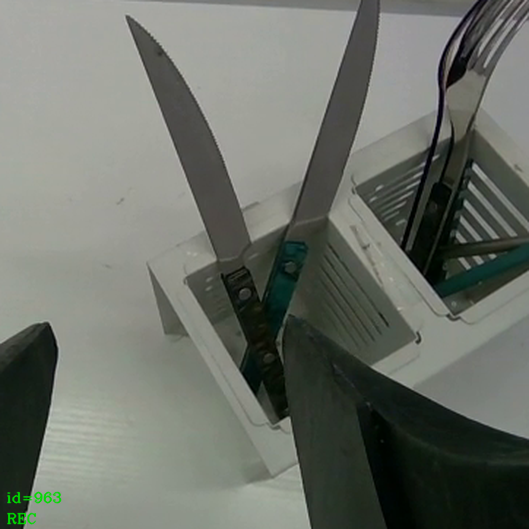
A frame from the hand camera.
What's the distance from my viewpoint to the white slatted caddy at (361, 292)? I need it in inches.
10.9 inches
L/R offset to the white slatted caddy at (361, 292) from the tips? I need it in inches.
3.5 inches to the right
